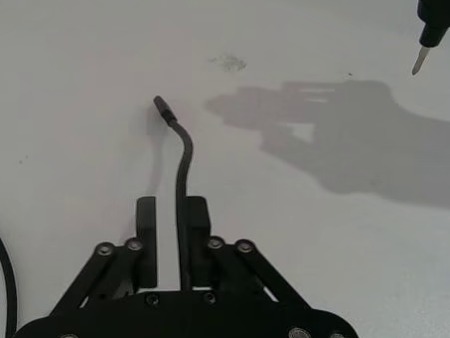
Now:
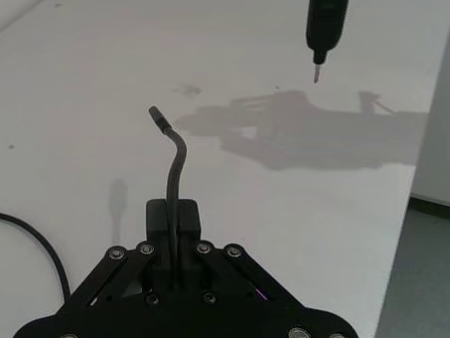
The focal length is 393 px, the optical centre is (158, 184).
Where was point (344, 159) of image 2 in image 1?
[434, 189]
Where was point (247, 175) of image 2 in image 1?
[289, 190]
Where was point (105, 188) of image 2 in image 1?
[95, 176]
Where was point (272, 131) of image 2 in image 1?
[334, 133]
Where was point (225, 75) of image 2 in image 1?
[283, 49]
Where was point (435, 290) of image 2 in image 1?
out of view
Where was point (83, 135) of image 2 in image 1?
[85, 102]
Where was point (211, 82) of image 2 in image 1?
[262, 56]
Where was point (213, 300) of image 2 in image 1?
on the gripper
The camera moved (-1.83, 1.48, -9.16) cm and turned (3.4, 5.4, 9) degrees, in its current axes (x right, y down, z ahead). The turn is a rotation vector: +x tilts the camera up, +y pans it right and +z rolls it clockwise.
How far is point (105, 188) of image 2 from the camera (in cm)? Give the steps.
Same point in image 1: (95, 176)
Lens distortion: small
Corrected for the turn = (95, 176) rotated by (-3.4, -5.4, -9) degrees = (58, 212)
Shift in x = 58 - 105 = -47 px
Pixels from centre = 58 - 158 = -100 px
Depth = (focal length * move right - pixels from centre * move ahead) / shift = (393 * (-1.83) - (-100) * (-9.16)) / (-47) = (-719.19 - 916) / (-47) = -1635.19 / (-47) = 34.8 cm
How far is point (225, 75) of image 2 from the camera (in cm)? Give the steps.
Same point in image 1: (283, 49)
Lens distortion: small
Corrected for the turn = (283, 49) rotated by (-3.4, -5.4, -9) degrees = (222, 63)
Shift in y = 63 - 75 = -12 px
Pixels from centre = 63 - 184 = -121 px
Depth = (focal length * move down - pixels from centre * move ahead) / shift = (393 * 1.48 - (-121) * (-9.16)) / (-12) = (581.64 - 1108.36) / (-12) = -526.72 / (-12) = 43.9 cm
